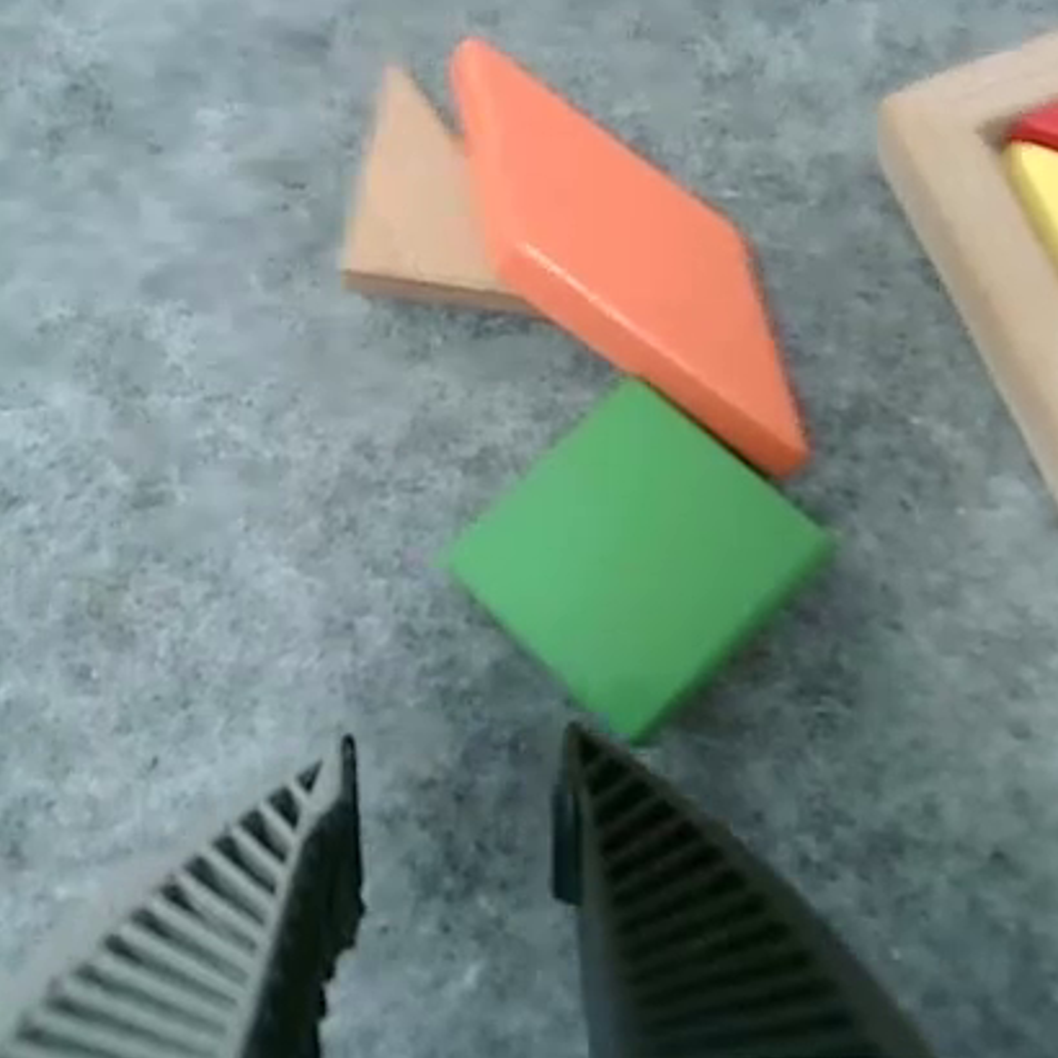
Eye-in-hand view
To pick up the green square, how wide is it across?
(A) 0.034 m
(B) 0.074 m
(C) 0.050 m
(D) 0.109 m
A

